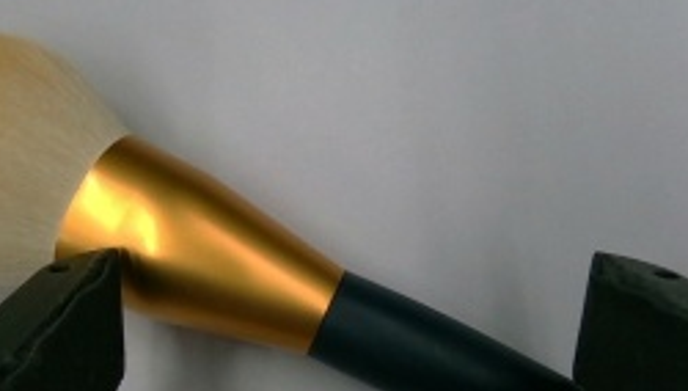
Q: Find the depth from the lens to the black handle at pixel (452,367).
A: It's roughly 10.1 cm from the lens.
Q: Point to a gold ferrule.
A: (191,260)
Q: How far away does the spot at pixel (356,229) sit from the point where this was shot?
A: Roughly 12.6 cm from the viewpoint.
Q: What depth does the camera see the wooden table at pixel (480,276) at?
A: I can't find the wooden table in this picture.
